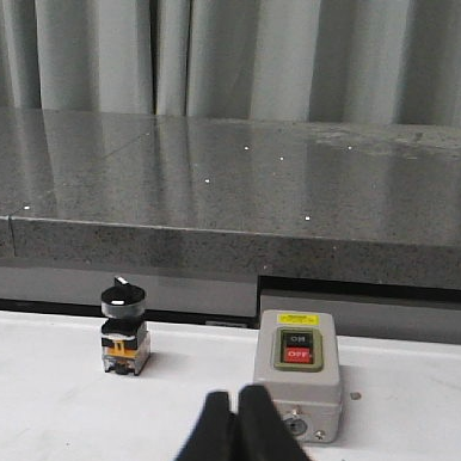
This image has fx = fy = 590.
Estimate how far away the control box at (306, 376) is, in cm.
38.4
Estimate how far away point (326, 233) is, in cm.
49.9
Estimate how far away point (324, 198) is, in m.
0.60
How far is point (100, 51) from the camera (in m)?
1.07
